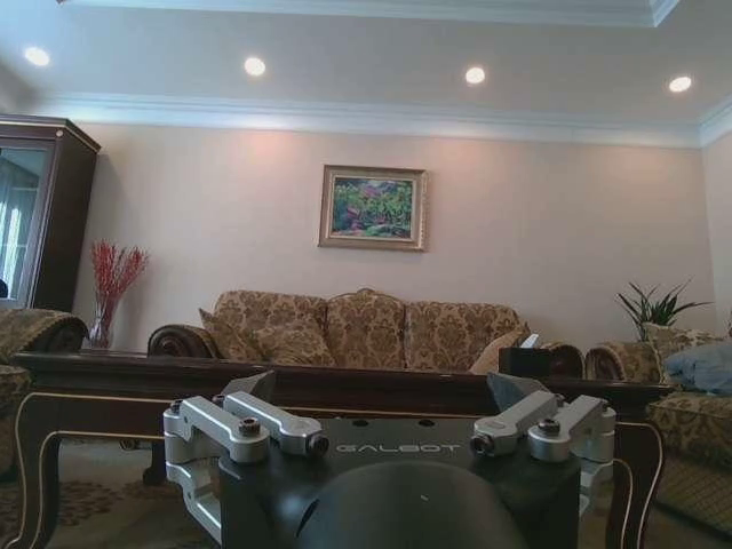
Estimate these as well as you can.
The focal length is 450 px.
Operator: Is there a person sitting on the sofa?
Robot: No, nobody is sitting on the sofa.
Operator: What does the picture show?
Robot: A robot gripper faces a dark wooden table in a living room with patterned sofas, a framed painting and plants.
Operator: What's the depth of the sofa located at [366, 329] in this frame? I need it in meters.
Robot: Depth: 2.99 m.
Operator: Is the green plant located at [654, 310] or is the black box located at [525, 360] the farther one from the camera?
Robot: The green plant is further away.
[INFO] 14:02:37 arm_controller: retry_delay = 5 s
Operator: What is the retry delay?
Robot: 5 seconds
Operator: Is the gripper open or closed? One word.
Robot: Open
